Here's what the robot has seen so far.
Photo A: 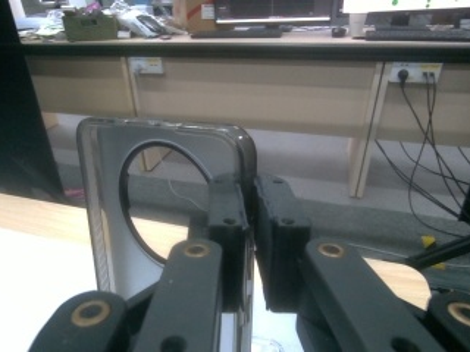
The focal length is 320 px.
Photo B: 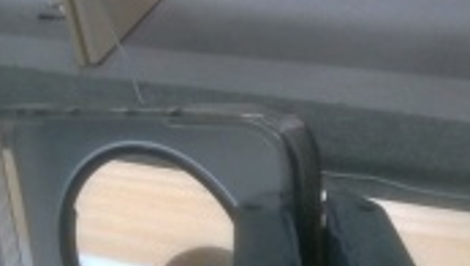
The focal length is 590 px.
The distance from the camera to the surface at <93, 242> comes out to 0.33 meters.
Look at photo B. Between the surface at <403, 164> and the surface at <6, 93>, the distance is 1.14 meters.
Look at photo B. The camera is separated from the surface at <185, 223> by 0.34 meters.
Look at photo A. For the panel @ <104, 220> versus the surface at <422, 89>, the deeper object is the surface at <422, 89>.
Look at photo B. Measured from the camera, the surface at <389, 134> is 1.52 meters away.
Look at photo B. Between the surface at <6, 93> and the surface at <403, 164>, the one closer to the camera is the surface at <403, 164>.
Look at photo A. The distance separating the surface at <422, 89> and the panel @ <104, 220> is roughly 1.52 meters.
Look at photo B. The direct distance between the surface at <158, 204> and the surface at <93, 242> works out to 0.04 meters.
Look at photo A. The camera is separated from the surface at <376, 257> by 1.35 meters.
